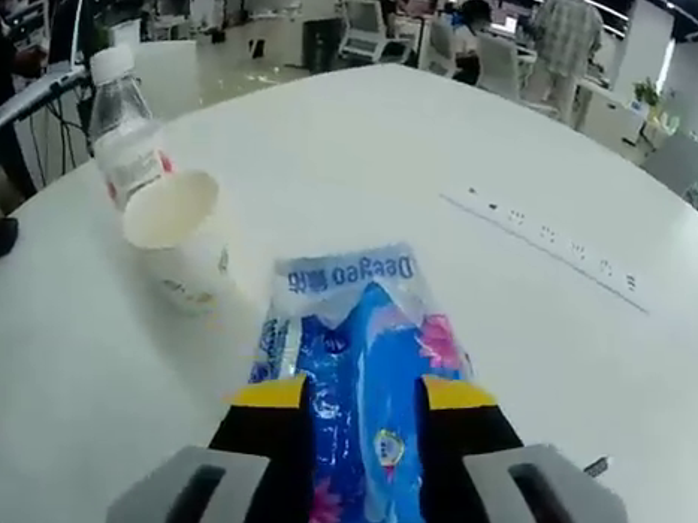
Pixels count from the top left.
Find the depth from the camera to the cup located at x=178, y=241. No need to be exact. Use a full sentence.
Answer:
In this image, the depth of the cup located at x=178, y=241 is roughly 15 cm.
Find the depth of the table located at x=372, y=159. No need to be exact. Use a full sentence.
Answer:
In this image, the depth of the table located at x=372, y=159 is roughly 38 cm.
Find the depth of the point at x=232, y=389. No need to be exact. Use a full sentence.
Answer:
In this image, the depth of the point at x=232, y=389 is roughly 18 cm.
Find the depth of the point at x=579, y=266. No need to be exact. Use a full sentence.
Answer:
In this image, the depth of the point at x=579, y=266 is roughly 27 cm.
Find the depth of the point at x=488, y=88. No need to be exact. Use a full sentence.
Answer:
In this image, the depth of the point at x=488, y=88 is roughly 167 cm.
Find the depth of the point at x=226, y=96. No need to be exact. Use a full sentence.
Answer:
In this image, the depth of the point at x=226, y=96 is roughly 275 cm.
